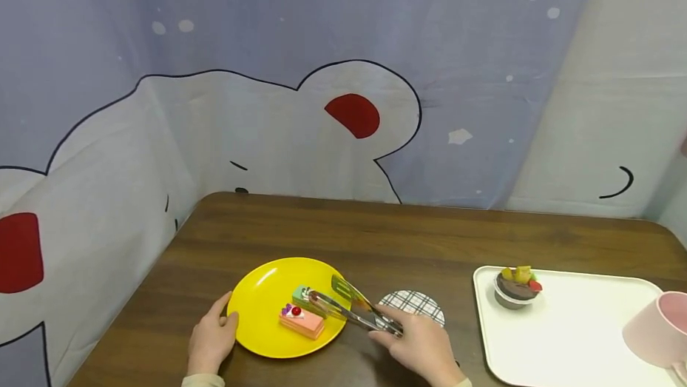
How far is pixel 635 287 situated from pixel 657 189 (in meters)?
0.259

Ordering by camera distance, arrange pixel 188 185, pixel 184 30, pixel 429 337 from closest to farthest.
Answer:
pixel 429 337 < pixel 184 30 < pixel 188 185

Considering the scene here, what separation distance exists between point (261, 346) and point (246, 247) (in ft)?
0.858

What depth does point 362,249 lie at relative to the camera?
724mm

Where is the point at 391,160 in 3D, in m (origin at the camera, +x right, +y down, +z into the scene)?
(0.099, -0.074, 0.749)

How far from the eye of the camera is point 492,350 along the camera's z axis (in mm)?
526

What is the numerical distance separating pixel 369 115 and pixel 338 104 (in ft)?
0.205

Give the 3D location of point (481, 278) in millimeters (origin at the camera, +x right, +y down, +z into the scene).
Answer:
(239, 164, 623)

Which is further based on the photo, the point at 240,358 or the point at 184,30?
the point at 184,30

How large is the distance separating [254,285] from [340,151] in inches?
13.34

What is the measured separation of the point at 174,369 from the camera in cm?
52.6

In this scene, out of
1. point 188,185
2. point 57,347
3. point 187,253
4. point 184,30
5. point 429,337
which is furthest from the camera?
point 188,185

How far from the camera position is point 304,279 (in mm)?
595

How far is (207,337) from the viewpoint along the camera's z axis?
0.488 m

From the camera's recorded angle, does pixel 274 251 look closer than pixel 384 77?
No

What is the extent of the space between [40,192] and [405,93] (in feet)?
1.840

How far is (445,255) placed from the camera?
0.695m

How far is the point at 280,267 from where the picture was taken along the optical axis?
61.0cm

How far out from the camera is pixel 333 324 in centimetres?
55.7

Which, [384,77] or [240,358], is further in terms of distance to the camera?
[384,77]

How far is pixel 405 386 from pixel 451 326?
12.6cm

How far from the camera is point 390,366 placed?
528mm

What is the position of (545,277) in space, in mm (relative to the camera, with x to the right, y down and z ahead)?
(359, 166, 636)
